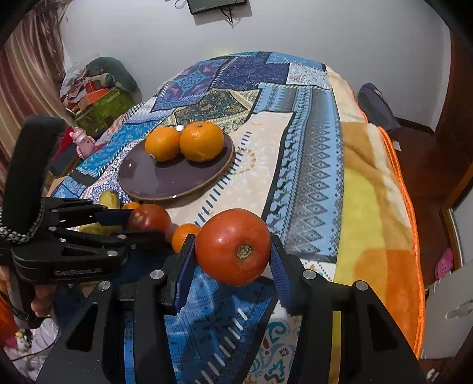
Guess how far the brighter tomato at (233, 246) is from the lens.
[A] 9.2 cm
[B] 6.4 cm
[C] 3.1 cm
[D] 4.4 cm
[A]
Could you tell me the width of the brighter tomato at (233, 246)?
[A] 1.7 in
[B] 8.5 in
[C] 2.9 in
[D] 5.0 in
[A]
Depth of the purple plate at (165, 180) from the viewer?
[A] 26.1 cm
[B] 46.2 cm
[A]
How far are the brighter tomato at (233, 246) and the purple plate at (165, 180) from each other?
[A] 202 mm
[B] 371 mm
[A]
